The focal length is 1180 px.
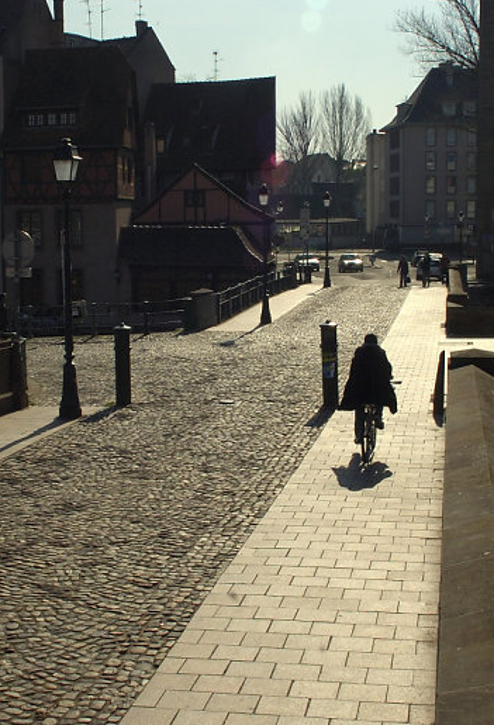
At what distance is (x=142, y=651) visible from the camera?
303 inches

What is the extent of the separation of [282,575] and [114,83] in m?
46.5

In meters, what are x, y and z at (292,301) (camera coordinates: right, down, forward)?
(1.58, -2.12, 41.36)

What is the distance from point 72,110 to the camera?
172 ft

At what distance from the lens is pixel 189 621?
8229mm

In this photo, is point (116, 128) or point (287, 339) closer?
point (287, 339)

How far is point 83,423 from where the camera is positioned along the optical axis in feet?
56.2

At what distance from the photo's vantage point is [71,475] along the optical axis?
1339 centimetres

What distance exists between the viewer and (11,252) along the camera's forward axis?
20598 mm

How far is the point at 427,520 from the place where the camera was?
1077cm

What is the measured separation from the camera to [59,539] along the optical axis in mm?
10537

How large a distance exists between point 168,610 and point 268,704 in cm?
196

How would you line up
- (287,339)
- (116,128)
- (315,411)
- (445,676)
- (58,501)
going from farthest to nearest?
(116,128)
(287,339)
(315,411)
(58,501)
(445,676)

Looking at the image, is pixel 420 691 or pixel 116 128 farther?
pixel 116 128

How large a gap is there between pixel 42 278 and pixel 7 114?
7.58 meters

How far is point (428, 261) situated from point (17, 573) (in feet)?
144

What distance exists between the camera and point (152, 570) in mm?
9510

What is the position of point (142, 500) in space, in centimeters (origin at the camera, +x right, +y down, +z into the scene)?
(-106, 141, 1201)

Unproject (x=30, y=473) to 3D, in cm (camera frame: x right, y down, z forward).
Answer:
(-249, 128, 1351)

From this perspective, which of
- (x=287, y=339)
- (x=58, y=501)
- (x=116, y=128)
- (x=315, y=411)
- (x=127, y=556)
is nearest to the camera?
(x=127, y=556)

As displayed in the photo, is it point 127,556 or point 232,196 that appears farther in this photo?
point 232,196

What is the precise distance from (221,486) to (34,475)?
2310mm

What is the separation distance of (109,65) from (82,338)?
24899mm
